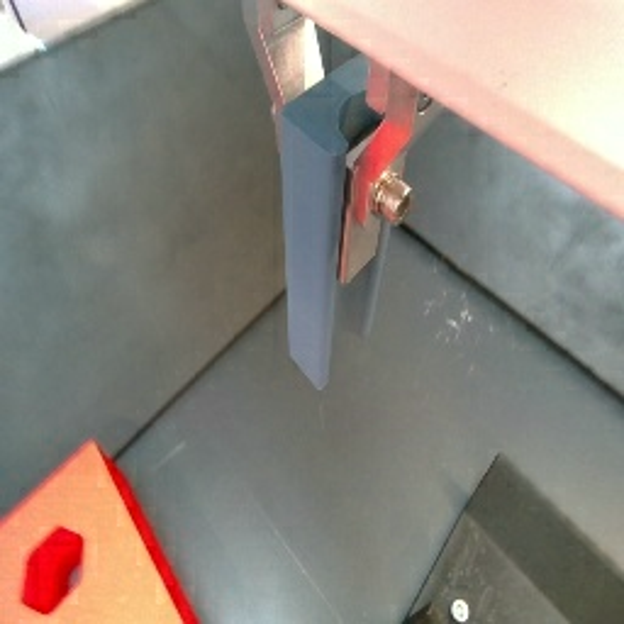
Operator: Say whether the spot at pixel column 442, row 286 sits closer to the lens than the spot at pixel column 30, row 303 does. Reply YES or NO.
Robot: NO.
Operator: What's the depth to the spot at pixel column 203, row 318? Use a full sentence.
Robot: The image puts the spot at pixel column 203, row 318 at a depth of 32.6cm.
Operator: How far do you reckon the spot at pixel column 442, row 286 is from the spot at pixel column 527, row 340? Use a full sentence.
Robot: From the spot at pixel column 442, row 286 to the spot at pixel column 527, row 340 it is 8.3cm.
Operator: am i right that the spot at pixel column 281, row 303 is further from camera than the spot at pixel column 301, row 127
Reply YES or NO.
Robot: YES.
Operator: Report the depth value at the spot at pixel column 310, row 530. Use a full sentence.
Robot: The camera sees the spot at pixel column 310, row 530 at a depth of 27.5cm.
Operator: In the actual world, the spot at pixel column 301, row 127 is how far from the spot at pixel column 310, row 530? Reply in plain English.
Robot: Straight-line distance, the spot at pixel column 301, row 127 to the spot at pixel column 310, row 530: 22.5cm.
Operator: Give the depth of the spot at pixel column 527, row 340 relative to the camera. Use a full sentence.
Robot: In this image, the depth of the spot at pixel column 527, row 340 is roughly 34.4cm.
